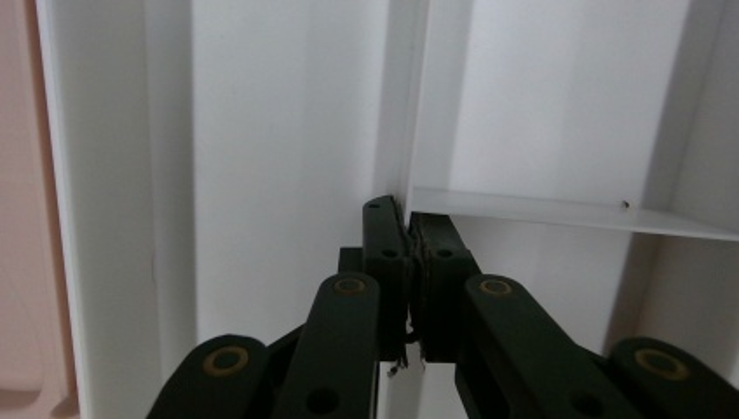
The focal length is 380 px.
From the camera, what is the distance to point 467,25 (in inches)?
5.10

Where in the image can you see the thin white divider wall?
[412, 105]

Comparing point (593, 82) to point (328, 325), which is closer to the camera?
point (328, 325)

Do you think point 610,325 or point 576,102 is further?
point 610,325

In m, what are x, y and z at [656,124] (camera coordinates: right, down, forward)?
(0.108, -0.032, 0.142)

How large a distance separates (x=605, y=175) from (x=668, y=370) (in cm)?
11.2

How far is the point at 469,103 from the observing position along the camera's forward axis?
13.9cm

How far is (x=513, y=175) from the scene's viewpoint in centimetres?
14.7

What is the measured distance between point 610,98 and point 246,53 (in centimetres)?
13.5

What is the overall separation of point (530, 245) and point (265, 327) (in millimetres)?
123

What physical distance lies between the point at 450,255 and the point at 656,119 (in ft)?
0.39

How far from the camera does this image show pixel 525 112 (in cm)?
13.9

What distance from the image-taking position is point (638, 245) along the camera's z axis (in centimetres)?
15.6

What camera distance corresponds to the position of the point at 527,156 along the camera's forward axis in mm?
145

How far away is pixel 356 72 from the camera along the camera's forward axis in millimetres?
139

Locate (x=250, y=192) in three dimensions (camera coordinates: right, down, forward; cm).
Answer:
(-5.1, -0.7, 16.1)

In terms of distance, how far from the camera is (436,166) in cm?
14.9
